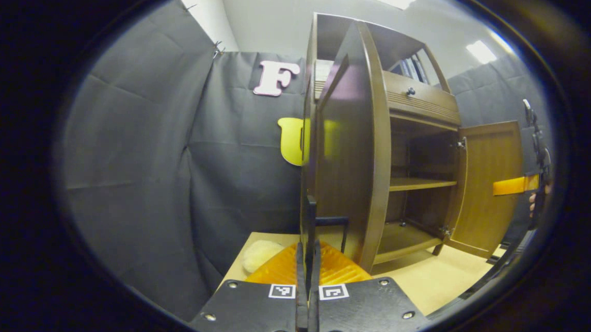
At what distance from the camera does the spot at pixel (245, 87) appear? 849 millimetres
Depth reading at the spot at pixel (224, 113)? 825 millimetres
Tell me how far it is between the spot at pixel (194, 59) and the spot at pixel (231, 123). 488 millimetres
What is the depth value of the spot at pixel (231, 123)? 833 millimetres
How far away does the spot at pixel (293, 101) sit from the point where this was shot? 902 millimetres
